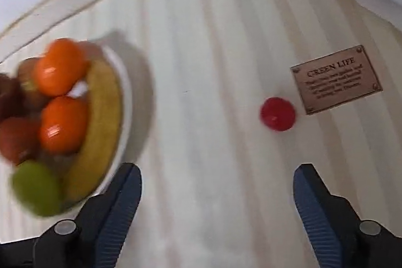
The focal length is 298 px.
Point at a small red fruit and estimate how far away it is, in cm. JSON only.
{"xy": [277, 114], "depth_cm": 23.9}
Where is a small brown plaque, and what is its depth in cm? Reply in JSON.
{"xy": [336, 85], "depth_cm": 25.1}
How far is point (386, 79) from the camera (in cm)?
23.7
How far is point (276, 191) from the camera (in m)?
0.24
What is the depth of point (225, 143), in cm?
26.6
